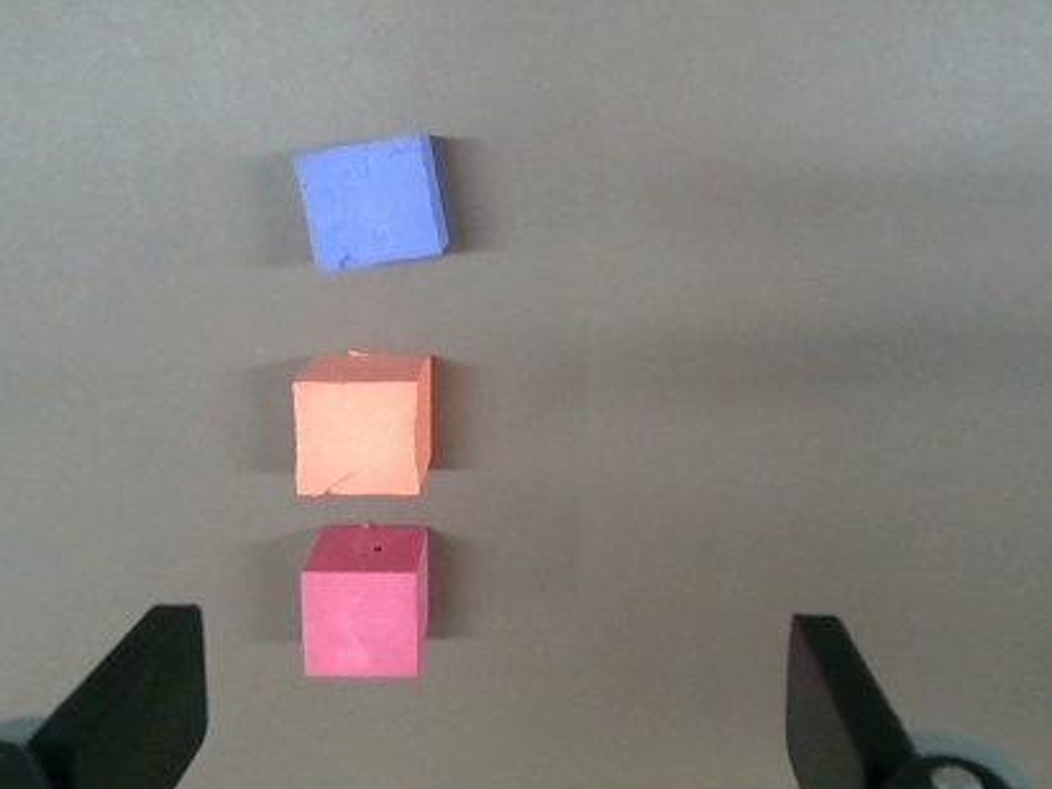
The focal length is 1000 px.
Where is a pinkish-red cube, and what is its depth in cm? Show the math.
Position in the image: (367, 567)
Opposite edges: (364, 526), (364, 677)
Span in pixels = 677 - 526 = 151 px
Physical span ≈ 7.9 cm
Depth = focal length × physical span / span in pixels = 1000 × 7.9 / 151 = 52.3 cm
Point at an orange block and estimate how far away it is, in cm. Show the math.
Position in the image: (362, 406)
Opposite edges: (362, 354), (362, 493)
Span in pixels = 493 - 354 = 139 px
Physical span ≈ 7.3 cm
Depth = focal length × physical span / span in pixels = 1000 × 7.3 / 139 = 52.5 cm
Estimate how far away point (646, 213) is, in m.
0.54
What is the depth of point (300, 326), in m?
0.55
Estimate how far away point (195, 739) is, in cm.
15.2
